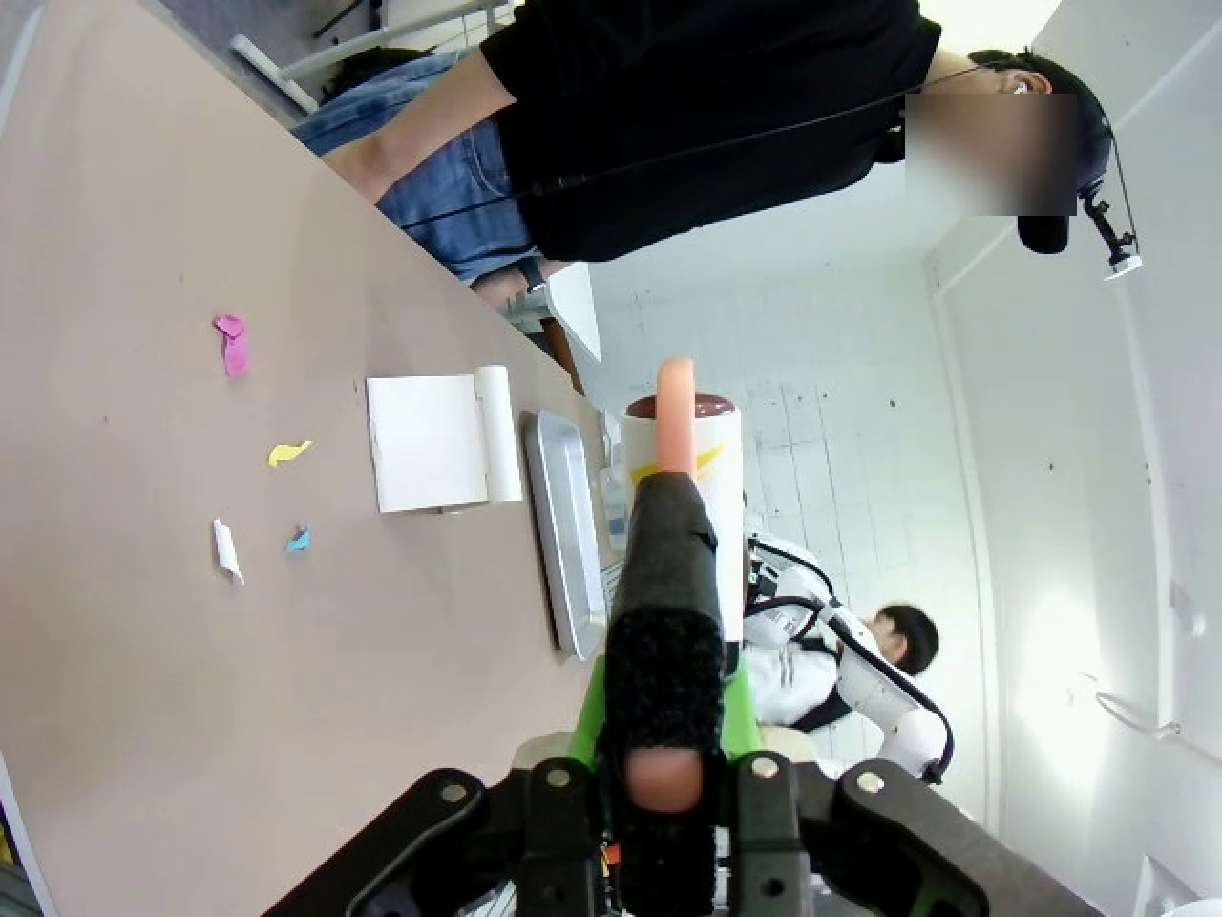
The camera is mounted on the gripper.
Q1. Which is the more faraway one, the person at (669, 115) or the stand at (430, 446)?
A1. The person

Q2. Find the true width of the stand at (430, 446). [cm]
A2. About 11.2 cm

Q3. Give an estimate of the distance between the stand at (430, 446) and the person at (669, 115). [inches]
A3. About 17.3 in

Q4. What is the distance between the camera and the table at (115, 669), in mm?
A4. About 226 mm

